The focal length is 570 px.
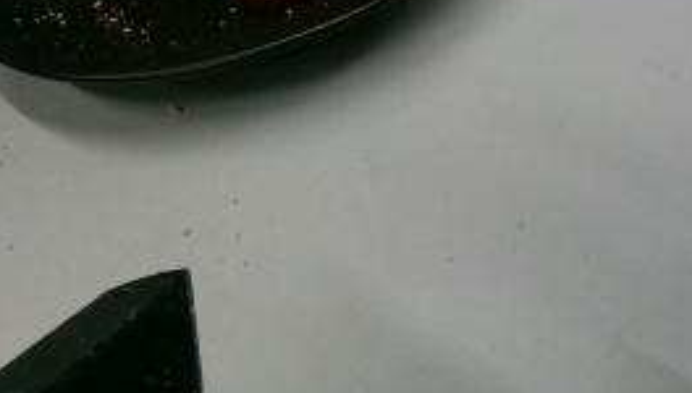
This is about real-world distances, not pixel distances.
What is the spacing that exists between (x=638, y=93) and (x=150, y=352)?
0.475ft

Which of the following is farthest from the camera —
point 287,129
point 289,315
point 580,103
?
point 287,129

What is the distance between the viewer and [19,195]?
189 mm

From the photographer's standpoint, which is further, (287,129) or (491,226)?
(287,129)

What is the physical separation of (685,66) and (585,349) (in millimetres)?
97

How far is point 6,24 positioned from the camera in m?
0.22

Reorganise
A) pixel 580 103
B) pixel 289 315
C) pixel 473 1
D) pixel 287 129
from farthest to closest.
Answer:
pixel 473 1
pixel 287 129
pixel 580 103
pixel 289 315

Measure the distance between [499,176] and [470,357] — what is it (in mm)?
52

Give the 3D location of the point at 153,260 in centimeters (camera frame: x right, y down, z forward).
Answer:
(-5.1, 1.8, 16.0)

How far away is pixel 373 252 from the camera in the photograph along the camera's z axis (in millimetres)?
145

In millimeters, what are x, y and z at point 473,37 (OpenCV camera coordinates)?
(43, -52, 188)

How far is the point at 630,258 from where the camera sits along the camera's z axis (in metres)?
0.13

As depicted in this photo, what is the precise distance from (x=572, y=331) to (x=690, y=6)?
0.12 meters

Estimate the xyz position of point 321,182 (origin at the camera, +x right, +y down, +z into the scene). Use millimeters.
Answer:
(-6, -4, 164)

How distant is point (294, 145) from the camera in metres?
0.17

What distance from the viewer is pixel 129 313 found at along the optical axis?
0.256 ft

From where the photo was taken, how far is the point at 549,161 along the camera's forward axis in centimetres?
14.9

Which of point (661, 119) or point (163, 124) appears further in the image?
point (163, 124)

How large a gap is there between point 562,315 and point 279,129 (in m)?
0.10

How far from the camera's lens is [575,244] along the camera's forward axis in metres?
0.13

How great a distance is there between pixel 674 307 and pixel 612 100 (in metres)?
0.07

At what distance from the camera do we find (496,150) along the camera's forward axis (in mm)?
156
